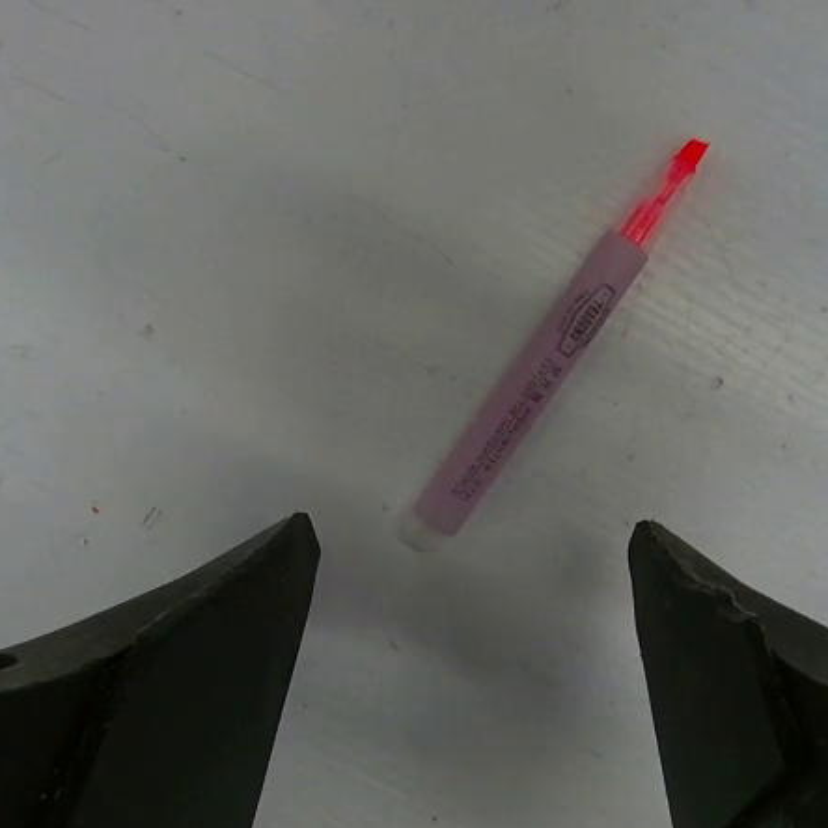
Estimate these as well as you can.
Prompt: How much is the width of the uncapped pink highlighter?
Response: 1.1 cm.

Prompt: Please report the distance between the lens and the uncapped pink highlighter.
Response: 16.0 cm.

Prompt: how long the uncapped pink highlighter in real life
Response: 11.0 cm.

